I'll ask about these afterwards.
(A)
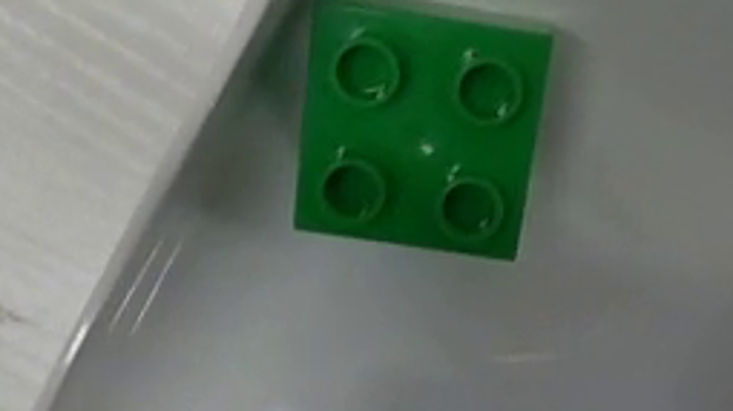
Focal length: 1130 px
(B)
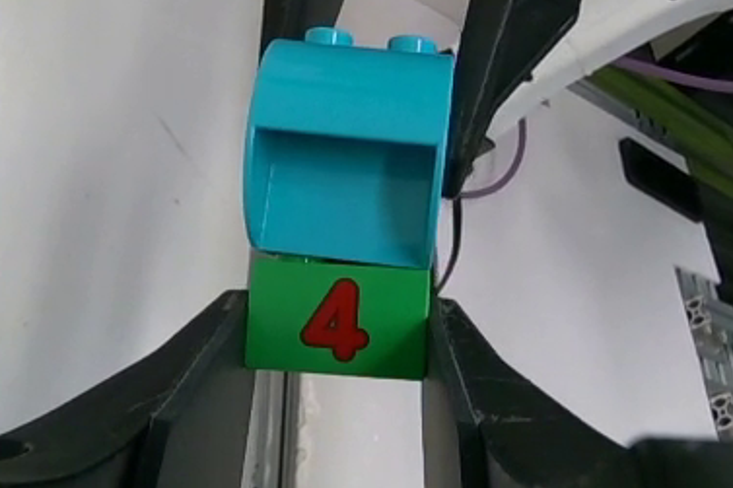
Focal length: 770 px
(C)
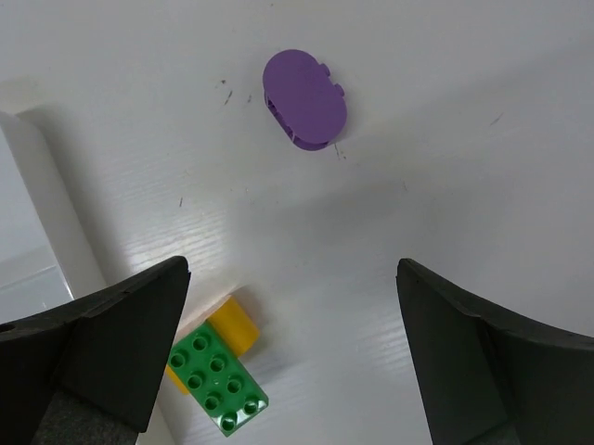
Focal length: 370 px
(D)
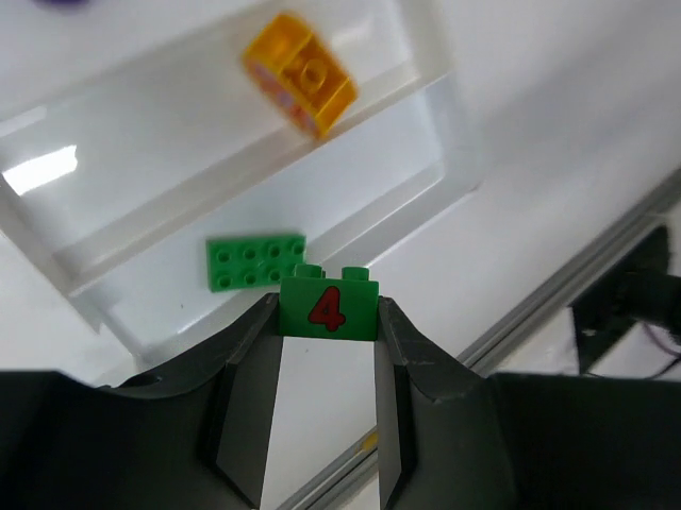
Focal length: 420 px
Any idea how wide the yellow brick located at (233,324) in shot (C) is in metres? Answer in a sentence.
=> The yellow brick located at (233,324) in shot (C) is roughly 0.032 meters across.
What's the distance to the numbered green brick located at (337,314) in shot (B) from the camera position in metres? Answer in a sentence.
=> The image puts the numbered green brick located at (337,314) in shot (B) at a depth of 0.132 meters.
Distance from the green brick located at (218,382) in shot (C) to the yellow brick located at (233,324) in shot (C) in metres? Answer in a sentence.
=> Taking depth into account, the yellow brick located at (233,324) in shot (C) and the green brick located at (218,382) in shot (C) are 0.034 meters apart.
